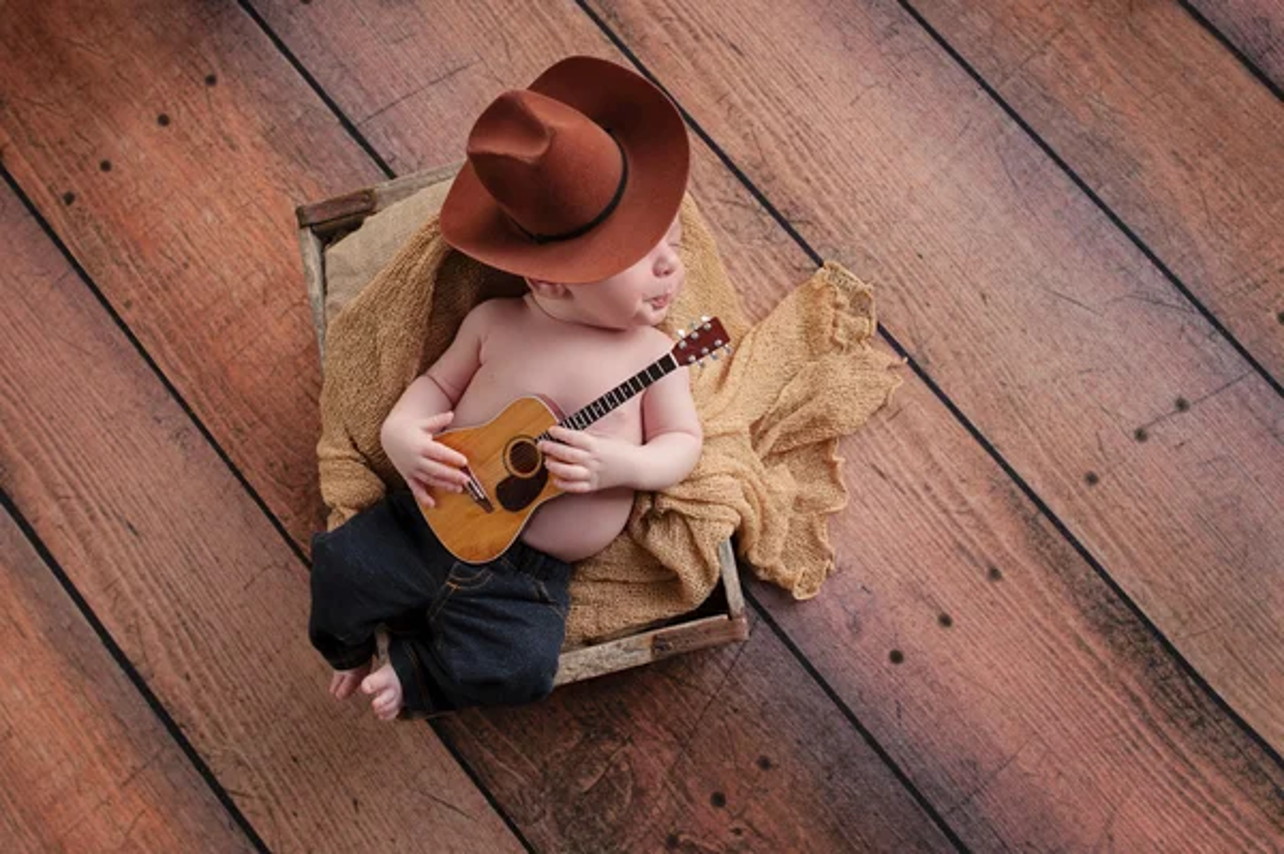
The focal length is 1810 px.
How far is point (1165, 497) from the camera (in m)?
1.205
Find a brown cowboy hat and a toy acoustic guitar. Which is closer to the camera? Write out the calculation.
Brown cowboy hat: at (570, 174), depth ≈ 96.4 cm
Toy acoustic guitar: at (523, 461), depth ≈ 106.1 cm
Compare the depths: 96.4 < 106.1
Closer: brown cowboy hat
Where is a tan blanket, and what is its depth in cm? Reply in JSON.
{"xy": [732, 401], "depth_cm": 116.9}
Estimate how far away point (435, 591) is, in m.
1.092
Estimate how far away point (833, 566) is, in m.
1.197
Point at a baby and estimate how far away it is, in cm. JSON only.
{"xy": [561, 345], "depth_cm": 107.3}
